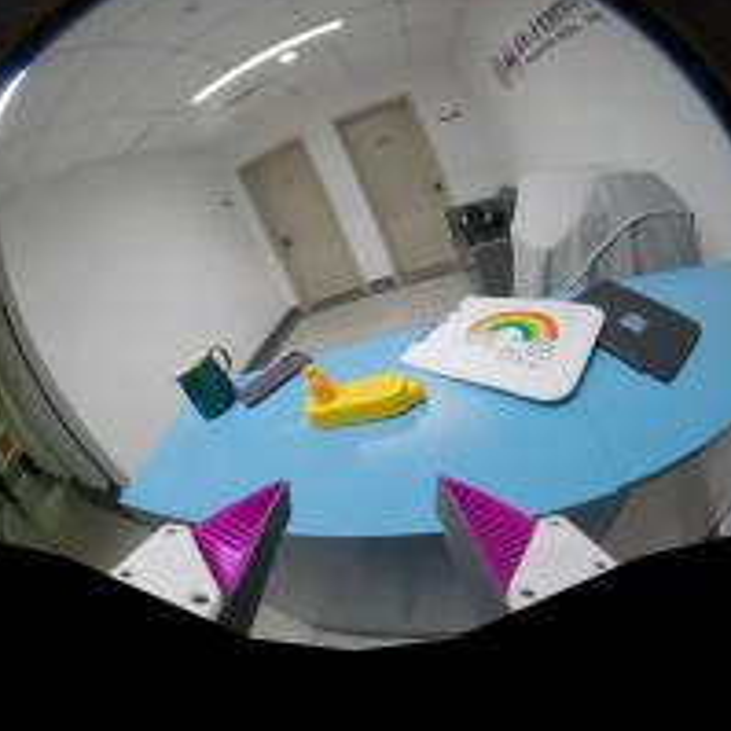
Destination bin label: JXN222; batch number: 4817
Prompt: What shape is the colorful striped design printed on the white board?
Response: It is an arch, like a rainbow.

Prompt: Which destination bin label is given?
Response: JXN222

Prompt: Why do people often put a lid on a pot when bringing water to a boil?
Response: The lid traps heat, so the water boils faster.

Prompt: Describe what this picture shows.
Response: A gripper with purple inner pads faces a blue table holding a dark teal mug, a dark flat object, a yellow bottle, a white board with a rainbow and a black flat item, with two closed doors behind.

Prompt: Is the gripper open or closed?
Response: The gripper is open.

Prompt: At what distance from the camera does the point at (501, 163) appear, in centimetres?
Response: 260

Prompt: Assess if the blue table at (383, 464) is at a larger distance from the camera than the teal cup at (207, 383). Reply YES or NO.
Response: NO.

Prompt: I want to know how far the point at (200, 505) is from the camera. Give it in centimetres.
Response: 39

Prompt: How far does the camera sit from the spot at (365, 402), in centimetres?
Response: 42

